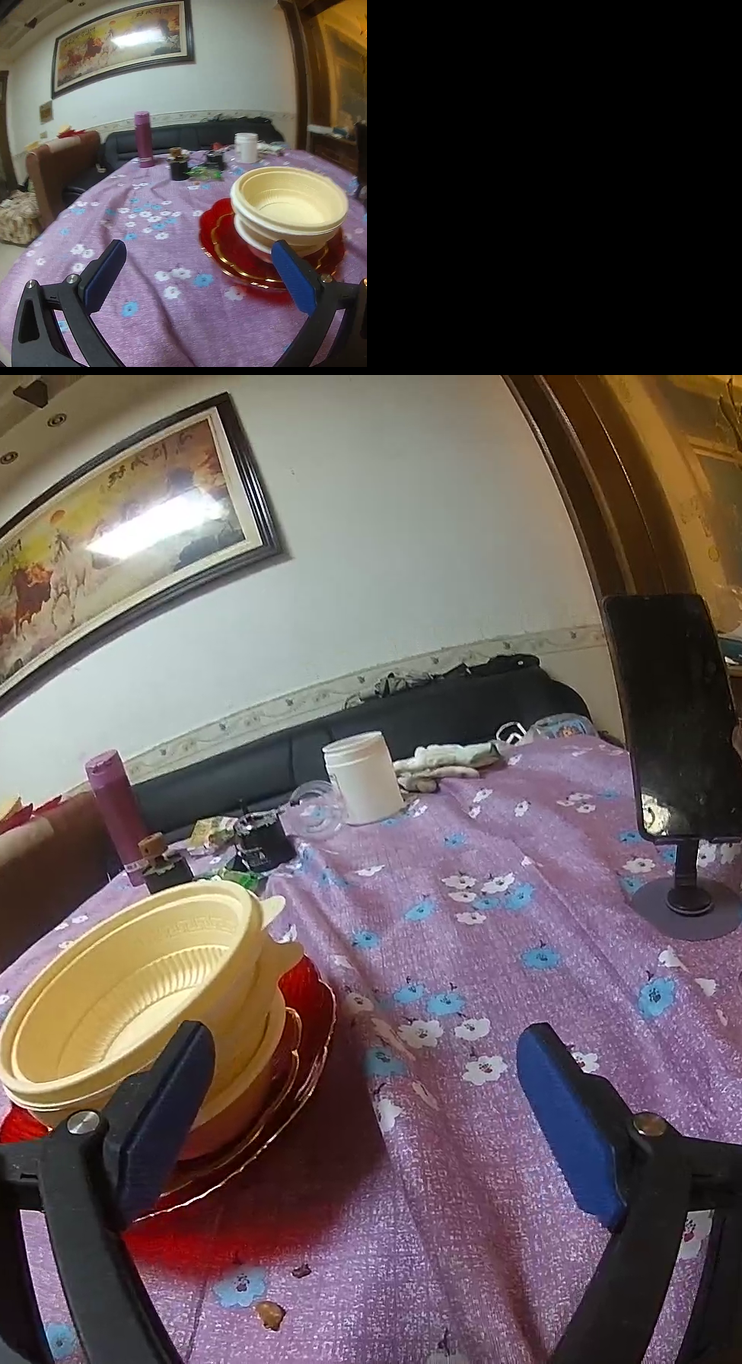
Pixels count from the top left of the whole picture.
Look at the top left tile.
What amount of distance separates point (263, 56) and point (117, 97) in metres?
1.710

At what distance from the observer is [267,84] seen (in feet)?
5.097

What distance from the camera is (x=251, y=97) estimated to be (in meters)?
1.638

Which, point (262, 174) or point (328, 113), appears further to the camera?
point (328, 113)

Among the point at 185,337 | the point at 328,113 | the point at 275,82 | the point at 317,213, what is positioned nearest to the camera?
the point at 185,337

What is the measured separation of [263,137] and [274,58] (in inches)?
40.52

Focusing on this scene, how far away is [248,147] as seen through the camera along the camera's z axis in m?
0.585

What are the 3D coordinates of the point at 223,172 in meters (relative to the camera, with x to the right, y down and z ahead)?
(0.125, -0.035, 0.531)

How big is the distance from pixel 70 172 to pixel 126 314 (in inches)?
59.84

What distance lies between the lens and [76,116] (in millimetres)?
1767

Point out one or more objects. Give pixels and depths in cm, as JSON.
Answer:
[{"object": "purple floral tablecloth", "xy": [149, 282], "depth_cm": 18.5}]

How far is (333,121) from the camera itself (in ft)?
3.668

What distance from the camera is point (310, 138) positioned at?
128.5 cm

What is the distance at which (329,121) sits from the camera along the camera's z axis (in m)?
1.156

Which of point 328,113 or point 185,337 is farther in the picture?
point 328,113

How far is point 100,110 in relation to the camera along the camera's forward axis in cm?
174.8

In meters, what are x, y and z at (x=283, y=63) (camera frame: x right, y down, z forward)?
(1.115, -1.421, 1.411)

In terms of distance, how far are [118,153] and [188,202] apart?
148.1 centimetres
